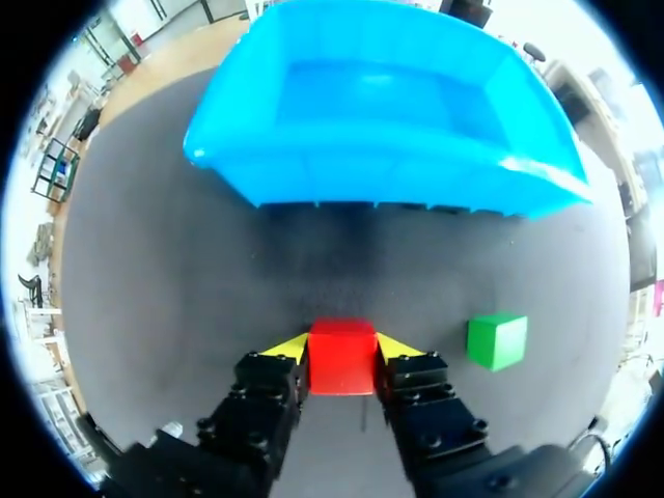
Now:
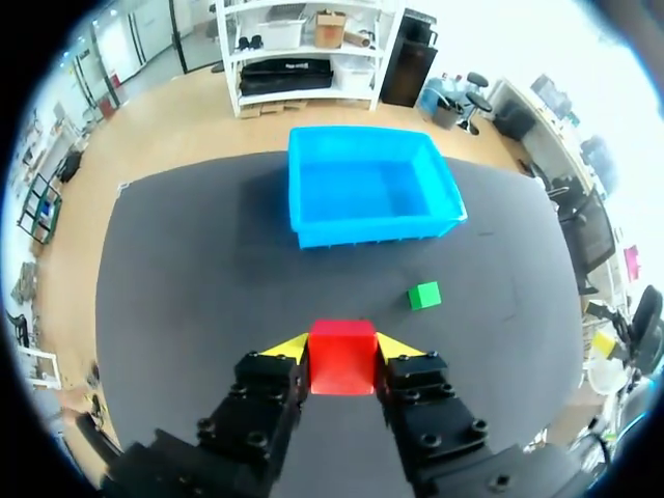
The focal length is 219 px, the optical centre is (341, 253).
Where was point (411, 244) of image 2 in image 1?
[489, 224]
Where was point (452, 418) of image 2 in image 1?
on the gripper
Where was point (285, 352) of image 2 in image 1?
on the gripper
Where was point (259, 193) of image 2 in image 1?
hidden
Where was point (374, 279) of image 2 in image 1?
[408, 290]
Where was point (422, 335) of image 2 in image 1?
[469, 400]
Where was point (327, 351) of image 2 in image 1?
moved
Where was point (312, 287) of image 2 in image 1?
[272, 292]
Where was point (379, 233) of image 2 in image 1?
[437, 189]
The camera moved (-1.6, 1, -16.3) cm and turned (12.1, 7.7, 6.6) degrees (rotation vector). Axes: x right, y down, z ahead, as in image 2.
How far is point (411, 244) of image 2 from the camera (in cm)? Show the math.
In image 1: (489, 224)
Lens distortion: too large to triangulate
Depth by eye: about 30.9 cm
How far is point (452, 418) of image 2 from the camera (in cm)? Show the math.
In image 1: it moves with the camera, so can't triangulate
Depth by eye: about 4.8 cm
